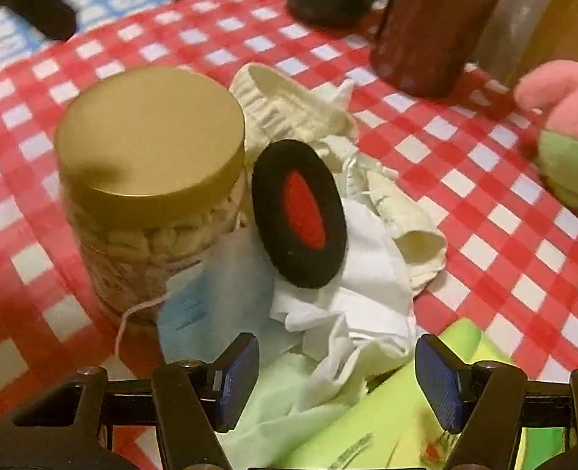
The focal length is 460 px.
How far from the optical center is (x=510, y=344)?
11.98 inches

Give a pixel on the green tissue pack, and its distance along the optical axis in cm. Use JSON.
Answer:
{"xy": [368, 429], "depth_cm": 17.6}

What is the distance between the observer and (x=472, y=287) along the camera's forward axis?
0.333 metres

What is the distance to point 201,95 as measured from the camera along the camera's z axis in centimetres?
21.7

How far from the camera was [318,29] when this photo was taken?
0.536m

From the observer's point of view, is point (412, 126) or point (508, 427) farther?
point (412, 126)

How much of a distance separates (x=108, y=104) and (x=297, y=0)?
0.403 meters

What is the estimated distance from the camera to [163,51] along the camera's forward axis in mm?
460

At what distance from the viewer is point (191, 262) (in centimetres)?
22.2

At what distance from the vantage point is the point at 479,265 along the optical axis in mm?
347

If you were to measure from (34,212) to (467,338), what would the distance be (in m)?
0.313

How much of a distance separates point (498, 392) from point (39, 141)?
400 millimetres

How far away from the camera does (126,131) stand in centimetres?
19.5

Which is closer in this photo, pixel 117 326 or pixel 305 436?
pixel 305 436

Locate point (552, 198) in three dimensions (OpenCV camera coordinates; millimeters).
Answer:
(265, -37, 407)

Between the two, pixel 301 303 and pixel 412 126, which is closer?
pixel 301 303

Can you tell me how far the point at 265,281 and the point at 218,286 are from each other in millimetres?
29

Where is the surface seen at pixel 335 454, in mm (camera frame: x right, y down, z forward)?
(17, 88, 168)
